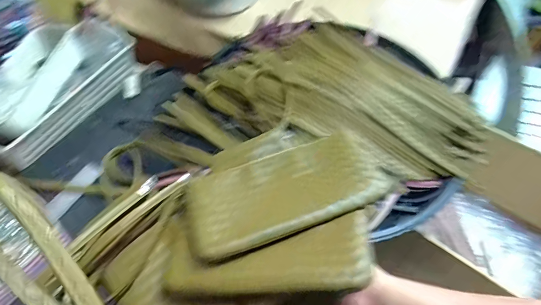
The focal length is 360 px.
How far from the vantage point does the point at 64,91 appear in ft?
1.861

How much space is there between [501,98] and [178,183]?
1131mm

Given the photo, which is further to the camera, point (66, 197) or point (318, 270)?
point (66, 197)

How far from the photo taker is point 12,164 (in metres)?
0.536

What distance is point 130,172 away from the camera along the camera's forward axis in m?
0.525

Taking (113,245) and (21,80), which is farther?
(21,80)

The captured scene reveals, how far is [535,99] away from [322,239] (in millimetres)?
1127

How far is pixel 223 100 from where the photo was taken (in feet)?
1.812

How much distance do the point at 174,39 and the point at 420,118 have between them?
1.934 ft

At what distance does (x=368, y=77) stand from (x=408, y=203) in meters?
0.217

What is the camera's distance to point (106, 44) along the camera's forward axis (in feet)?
2.041

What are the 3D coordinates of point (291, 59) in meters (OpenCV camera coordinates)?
(0.035, -0.156, 0.610)

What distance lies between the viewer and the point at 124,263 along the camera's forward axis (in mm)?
405

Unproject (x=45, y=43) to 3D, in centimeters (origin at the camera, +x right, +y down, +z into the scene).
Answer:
(-35.8, -17.4, 57.2)

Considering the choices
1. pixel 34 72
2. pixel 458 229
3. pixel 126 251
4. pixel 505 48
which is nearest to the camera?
pixel 126 251

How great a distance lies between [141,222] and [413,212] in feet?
1.142

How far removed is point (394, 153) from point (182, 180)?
29.5 centimetres

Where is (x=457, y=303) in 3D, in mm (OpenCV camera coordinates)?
(179, 144, 349)

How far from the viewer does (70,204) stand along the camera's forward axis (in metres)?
0.498

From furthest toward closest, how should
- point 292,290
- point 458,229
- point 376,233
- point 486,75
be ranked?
point 486,75, point 458,229, point 376,233, point 292,290

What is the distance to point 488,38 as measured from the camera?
935 millimetres

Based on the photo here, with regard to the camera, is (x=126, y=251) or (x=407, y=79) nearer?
(x=126, y=251)

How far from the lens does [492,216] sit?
0.849 metres
